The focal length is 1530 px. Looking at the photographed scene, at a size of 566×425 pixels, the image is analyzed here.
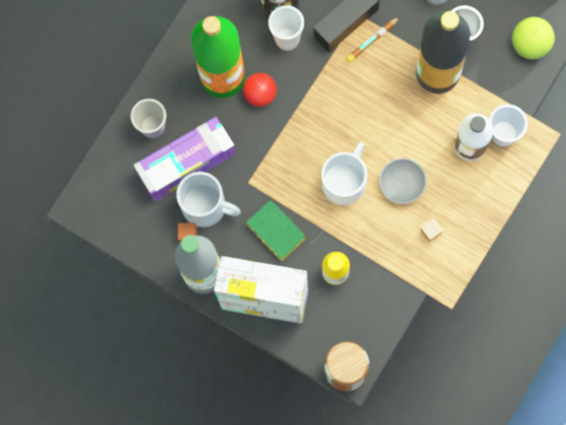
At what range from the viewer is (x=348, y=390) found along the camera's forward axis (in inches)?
114.18

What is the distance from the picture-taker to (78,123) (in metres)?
3.872

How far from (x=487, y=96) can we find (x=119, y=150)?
2.416ft

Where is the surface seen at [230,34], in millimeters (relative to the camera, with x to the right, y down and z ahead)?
(-96, -325, 2801)

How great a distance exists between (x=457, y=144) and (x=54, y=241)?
1.262 metres

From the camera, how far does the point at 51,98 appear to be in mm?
3889

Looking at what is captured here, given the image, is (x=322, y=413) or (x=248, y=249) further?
(x=322, y=413)

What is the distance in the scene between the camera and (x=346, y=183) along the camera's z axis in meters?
2.991

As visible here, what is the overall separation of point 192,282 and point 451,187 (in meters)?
0.549

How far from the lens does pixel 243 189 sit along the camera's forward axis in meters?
3.001

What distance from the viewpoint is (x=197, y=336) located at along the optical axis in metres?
3.746

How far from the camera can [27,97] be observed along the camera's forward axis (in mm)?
3891

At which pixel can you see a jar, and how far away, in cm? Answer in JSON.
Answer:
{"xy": [347, 367], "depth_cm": 279.9}

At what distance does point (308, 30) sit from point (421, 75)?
0.843 feet

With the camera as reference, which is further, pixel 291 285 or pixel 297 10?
pixel 297 10

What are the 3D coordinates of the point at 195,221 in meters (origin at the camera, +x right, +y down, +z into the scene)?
(-0.170, 0.018, 2.950)

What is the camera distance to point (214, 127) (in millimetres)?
2958

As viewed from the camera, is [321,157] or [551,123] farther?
[551,123]
